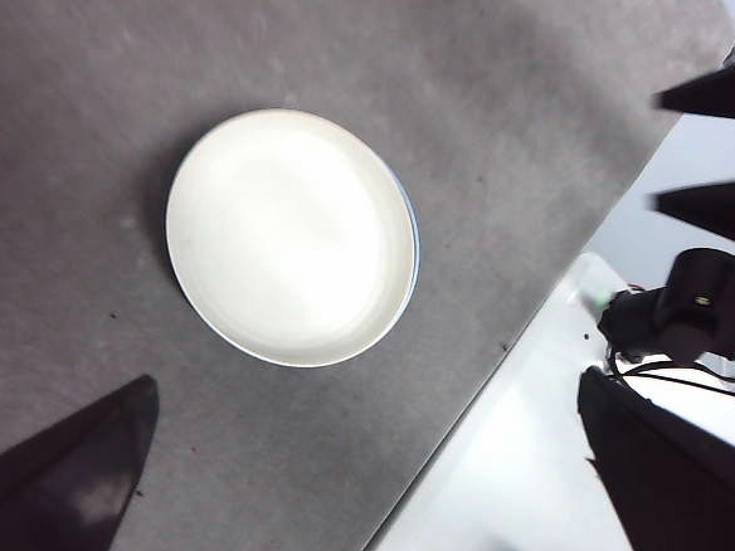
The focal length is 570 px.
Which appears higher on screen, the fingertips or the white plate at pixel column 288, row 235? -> the white plate at pixel column 288, row 235
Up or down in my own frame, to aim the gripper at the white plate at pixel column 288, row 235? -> down
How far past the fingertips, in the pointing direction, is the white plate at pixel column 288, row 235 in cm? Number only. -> 33.4
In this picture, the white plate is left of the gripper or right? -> left
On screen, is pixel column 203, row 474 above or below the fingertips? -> below
